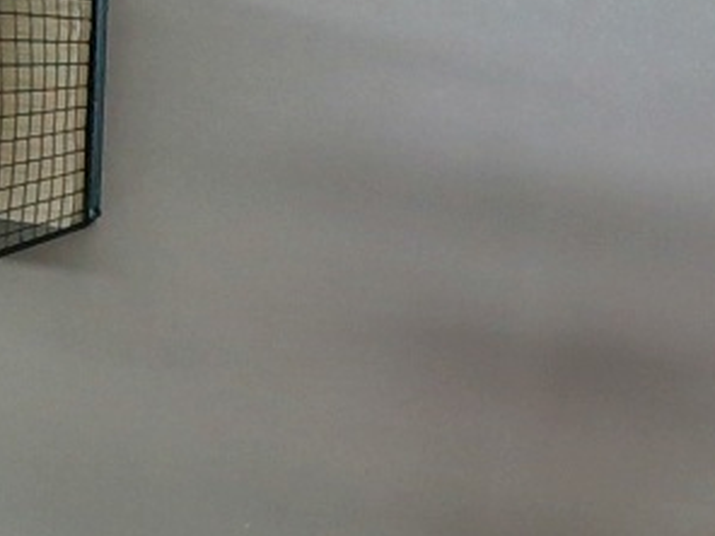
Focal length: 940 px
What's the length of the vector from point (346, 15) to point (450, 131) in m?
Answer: roughly 0.09 metres
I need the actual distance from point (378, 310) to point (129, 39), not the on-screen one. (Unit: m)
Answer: roughly 0.22 metres
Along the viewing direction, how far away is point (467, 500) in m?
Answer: roughly 0.61 metres
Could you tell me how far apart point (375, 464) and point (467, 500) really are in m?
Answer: roughly 0.06 metres
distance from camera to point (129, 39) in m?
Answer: roughly 0.59 metres
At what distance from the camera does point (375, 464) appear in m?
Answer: roughly 0.61 metres
